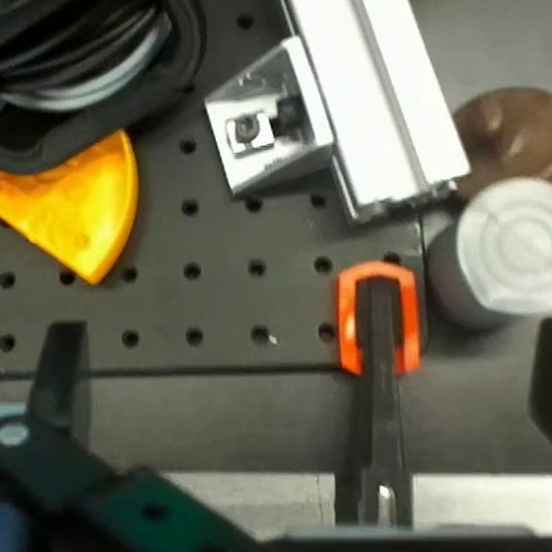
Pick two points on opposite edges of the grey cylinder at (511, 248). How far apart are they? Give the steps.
Real span ≈ 4.3 cm
Edge pixels: (497, 183), (526, 317)
Span in the image = sqrt((526 - 497)^2 + (317 - 183)^2) = 137 px
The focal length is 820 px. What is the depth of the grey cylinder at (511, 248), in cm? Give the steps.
Depth = focal length * real span / span in the image = 820 * 4.3 / 137 = 25.7 cm
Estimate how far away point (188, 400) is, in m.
0.32
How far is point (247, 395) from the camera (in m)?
0.32
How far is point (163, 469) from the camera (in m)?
0.32
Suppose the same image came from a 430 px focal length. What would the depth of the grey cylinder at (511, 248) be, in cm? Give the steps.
Depth = focal length * real span / span in the image = 430 * 4.3 / 137 = 13.5 cm
